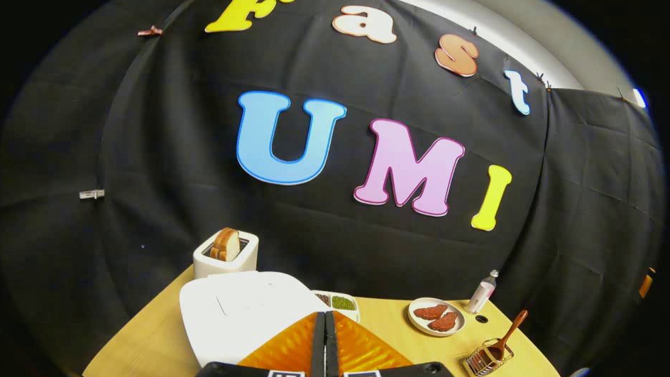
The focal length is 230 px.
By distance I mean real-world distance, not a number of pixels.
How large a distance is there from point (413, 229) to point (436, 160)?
0.285 metres

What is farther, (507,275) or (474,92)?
(507,275)

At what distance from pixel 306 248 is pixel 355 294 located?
293mm

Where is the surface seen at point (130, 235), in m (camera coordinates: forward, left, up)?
(0.582, 0.775, -0.179)

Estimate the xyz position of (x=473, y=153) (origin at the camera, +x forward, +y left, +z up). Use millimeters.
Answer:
(729, -516, 162)

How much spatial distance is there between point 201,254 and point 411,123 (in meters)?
0.749

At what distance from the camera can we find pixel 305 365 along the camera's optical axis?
74mm

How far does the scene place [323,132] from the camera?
67.2 cm

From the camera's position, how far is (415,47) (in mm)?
663

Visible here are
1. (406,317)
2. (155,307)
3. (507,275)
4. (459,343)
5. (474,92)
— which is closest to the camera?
(155,307)

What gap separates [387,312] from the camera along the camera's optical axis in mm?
598

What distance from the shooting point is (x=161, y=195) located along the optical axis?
60.4 centimetres

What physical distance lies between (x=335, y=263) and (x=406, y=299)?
0.360m

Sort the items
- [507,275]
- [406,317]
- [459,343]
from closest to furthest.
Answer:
[459,343] → [406,317] → [507,275]

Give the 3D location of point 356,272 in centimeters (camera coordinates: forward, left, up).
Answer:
(74.6, -7.9, -33.3)

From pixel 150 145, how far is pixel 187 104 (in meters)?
0.203

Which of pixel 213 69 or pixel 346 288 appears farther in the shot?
pixel 346 288

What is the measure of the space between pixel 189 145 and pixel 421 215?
820 mm

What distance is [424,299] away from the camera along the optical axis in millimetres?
660

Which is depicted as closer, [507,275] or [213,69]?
[213,69]

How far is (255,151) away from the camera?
0.646m

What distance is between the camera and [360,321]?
537 mm

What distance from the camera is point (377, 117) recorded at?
27.14 inches
